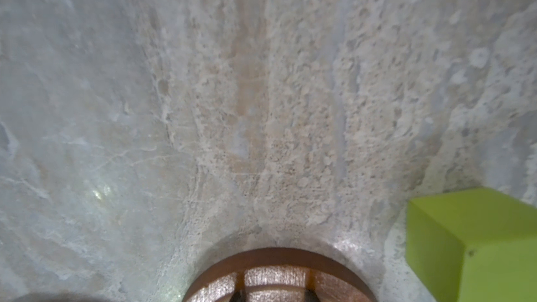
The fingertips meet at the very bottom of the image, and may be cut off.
Is the gripper to the left of the lime green block in the image?
Answer: Yes.
Measure the gap from the fingertips to the brown wooden disc.
Answer: About 0.6 inches.
